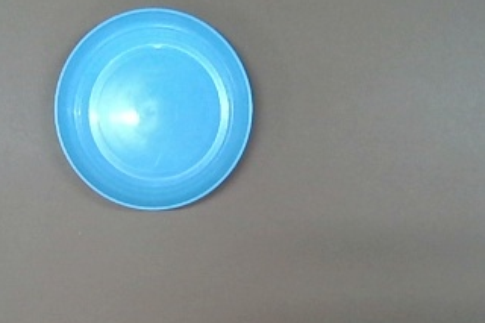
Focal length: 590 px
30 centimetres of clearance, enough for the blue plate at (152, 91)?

yes

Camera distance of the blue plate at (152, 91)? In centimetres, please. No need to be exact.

Close to 61 centimetres.

